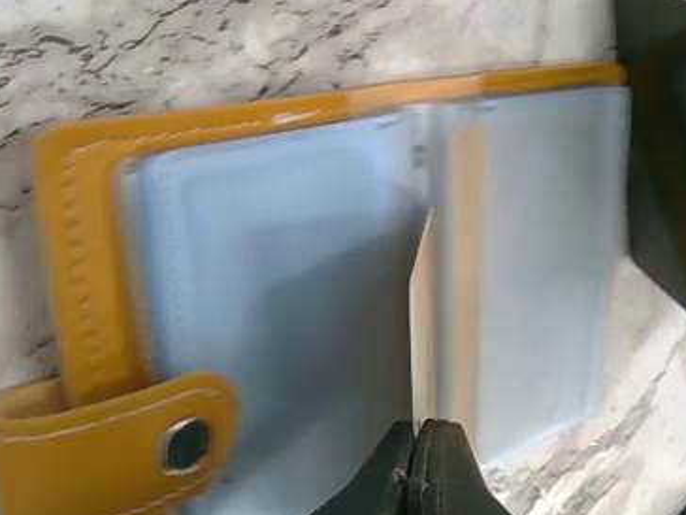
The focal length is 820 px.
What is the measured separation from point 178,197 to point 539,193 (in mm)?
98

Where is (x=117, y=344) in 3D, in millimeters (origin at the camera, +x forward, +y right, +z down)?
(133, -35, 14)

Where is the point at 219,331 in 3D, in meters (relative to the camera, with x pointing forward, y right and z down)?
(0.142, -0.020, 0.013)

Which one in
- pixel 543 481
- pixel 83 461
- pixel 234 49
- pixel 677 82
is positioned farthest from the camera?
pixel 543 481

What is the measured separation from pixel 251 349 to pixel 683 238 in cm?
12.5

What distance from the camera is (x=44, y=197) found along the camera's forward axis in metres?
0.126

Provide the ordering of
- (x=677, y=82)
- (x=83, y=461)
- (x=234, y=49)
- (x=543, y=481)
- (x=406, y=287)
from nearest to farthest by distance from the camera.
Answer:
(x=83, y=461) < (x=234, y=49) < (x=406, y=287) < (x=677, y=82) < (x=543, y=481)

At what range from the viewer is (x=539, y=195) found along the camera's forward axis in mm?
198

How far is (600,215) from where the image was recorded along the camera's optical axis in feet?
0.706

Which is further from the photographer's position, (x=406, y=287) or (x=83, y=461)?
(x=406, y=287)

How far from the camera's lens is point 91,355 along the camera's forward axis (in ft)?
0.429

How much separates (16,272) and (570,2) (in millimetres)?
143

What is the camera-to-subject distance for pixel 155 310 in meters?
0.134

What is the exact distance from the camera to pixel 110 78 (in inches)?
5.34

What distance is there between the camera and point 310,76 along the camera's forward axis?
15.9 centimetres

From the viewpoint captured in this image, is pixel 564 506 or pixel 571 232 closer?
pixel 571 232

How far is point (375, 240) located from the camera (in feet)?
0.539

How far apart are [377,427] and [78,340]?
69 millimetres

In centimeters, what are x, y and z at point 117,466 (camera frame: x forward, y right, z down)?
(12.6, -3.3, 3.2)

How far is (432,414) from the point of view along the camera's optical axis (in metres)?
0.183

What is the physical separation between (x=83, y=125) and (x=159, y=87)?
0.63 inches

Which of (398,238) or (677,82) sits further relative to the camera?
(677,82)

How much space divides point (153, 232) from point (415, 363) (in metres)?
0.061
